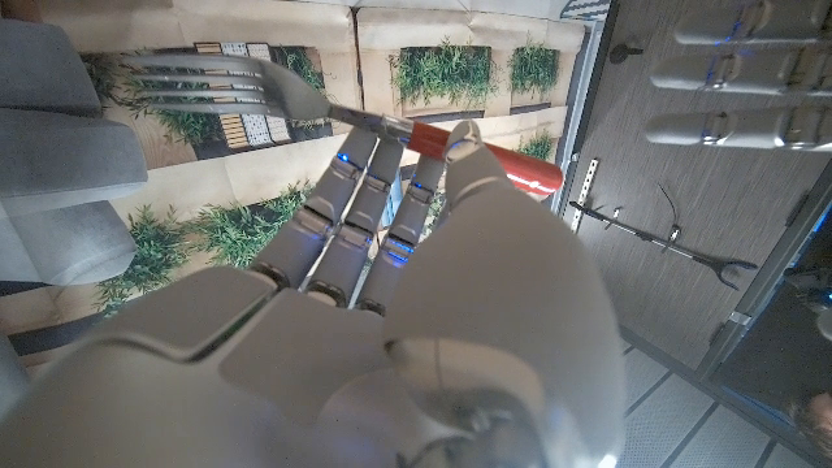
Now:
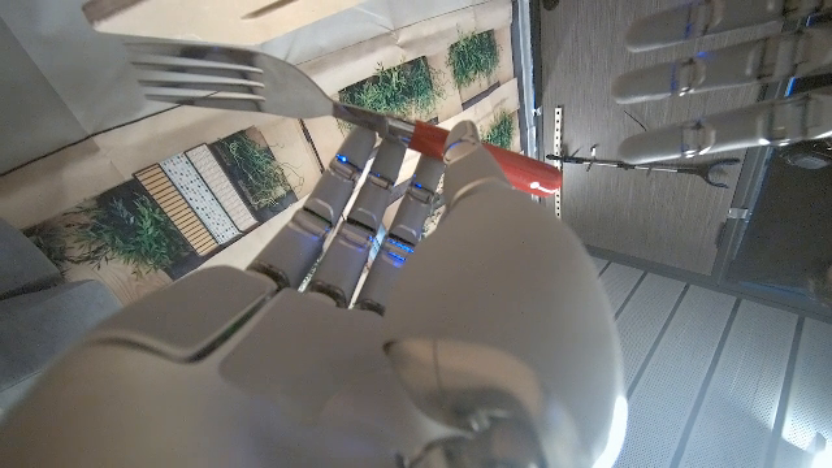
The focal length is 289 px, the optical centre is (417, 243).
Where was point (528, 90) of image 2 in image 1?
[574, 125]
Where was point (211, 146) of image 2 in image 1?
[271, 48]
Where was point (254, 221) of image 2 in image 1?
[287, 137]
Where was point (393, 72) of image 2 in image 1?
[456, 50]
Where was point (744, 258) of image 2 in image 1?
[733, 364]
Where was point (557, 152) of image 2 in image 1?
[581, 202]
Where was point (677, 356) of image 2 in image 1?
[641, 435]
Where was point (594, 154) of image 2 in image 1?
[617, 215]
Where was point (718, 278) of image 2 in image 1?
[701, 376]
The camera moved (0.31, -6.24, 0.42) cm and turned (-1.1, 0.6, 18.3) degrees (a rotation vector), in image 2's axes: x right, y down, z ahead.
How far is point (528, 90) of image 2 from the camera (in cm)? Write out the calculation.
Same point in image 1: (574, 125)
Lens distortion: small, but non-square pixels can throw off triangulation
Depth by eye ≈ 90.8 cm
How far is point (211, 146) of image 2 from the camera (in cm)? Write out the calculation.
Same point in image 1: (271, 48)
Lens distortion: small, but non-square pixels can throw off triangulation
Depth by eye ≈ 41.2 cm
